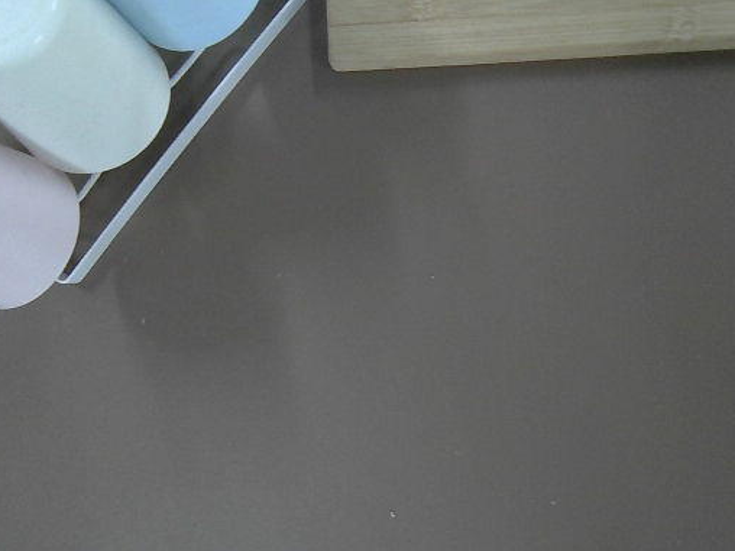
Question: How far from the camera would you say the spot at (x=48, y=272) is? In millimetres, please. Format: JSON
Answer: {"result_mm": 307}

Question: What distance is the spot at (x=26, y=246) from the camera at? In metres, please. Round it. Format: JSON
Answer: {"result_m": 0.30}

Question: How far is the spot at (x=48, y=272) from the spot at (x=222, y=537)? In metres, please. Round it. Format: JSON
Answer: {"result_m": 0.19}

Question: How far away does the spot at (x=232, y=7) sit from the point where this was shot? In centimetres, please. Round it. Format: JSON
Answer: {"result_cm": 30}

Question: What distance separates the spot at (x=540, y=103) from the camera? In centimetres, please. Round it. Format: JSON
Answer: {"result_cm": 37}

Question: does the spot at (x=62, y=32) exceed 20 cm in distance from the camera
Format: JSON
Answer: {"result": true}

